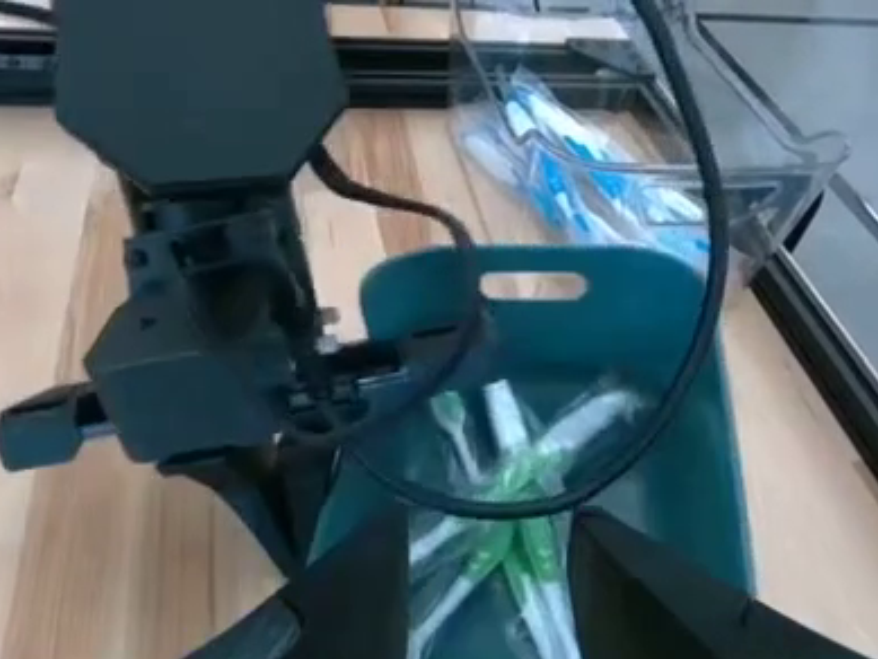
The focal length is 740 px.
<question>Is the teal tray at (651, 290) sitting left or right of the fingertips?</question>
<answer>My answer: right.</answer>
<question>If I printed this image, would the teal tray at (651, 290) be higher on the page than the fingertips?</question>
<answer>Yes.</answer>
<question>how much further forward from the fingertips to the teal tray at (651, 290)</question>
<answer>0.244 m from the fingertips.</answer>
